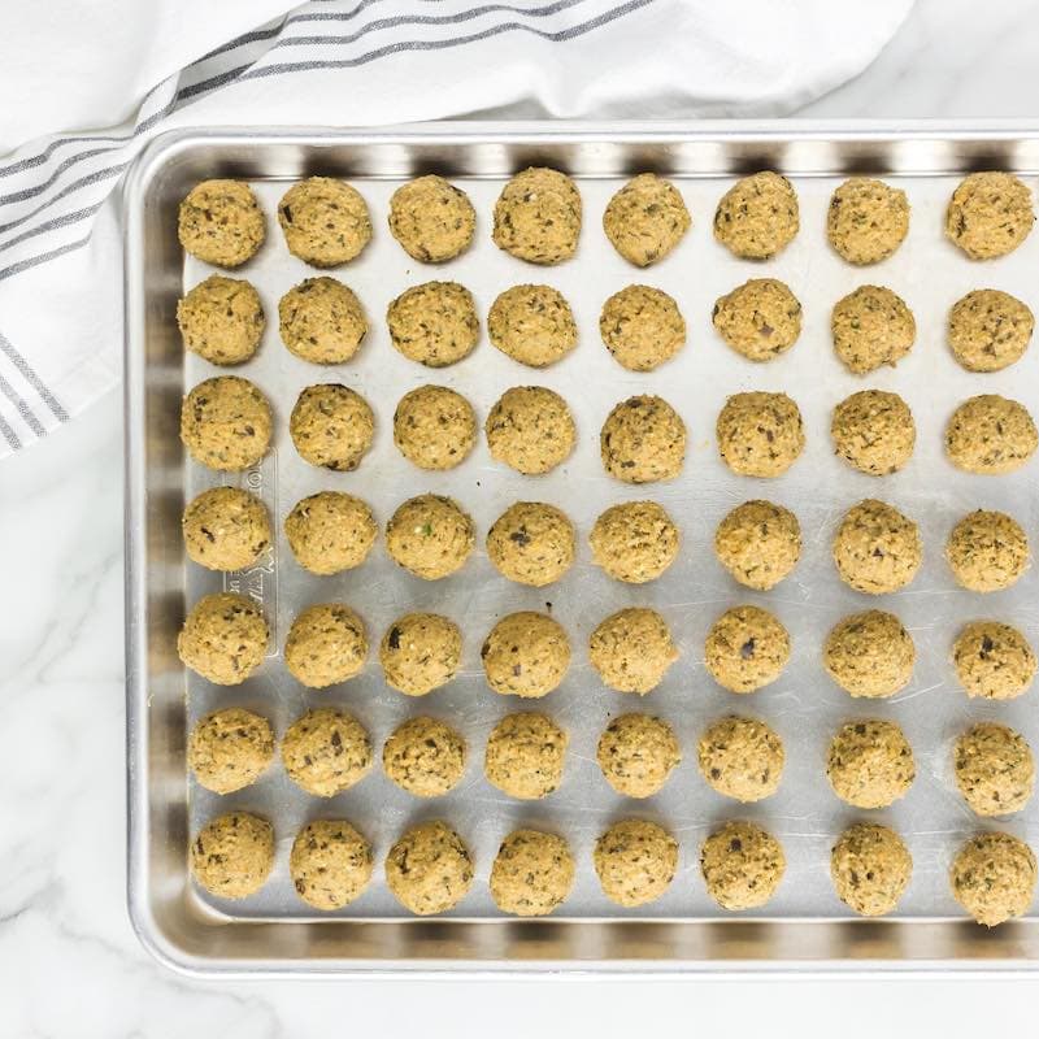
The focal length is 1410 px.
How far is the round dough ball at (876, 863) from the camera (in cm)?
53.2
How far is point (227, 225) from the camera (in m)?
0.537
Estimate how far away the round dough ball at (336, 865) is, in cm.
53.6
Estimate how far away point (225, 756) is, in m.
0.535
